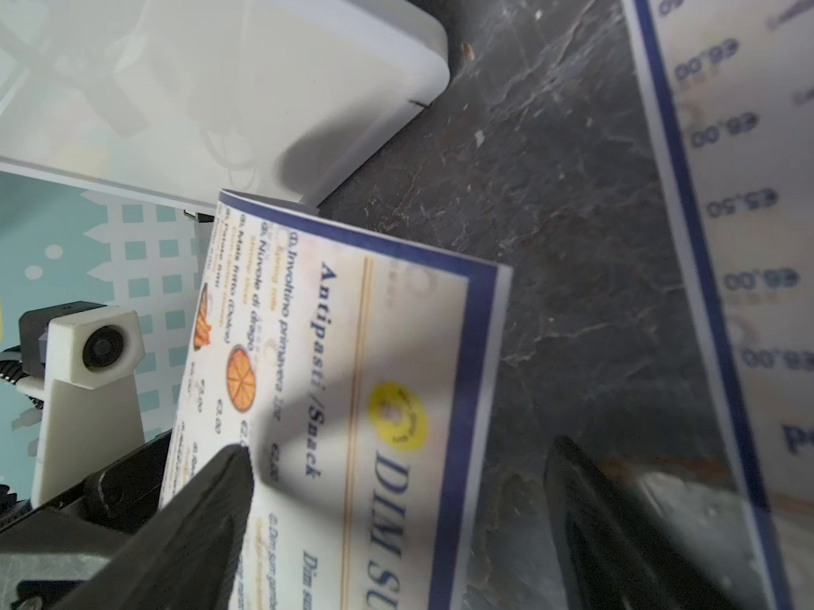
(1) gripper has to go left to reach the menu at pixel (342, 354)?
Solution: yes
(2) Say the depth of the menu at pixel (342, 354). Give it in centimetres.
Solution: 8.5
(3) in my own camera frame should I move up or down so I'm pointing straight at the menu at pixel (342, 354)
Solution: up
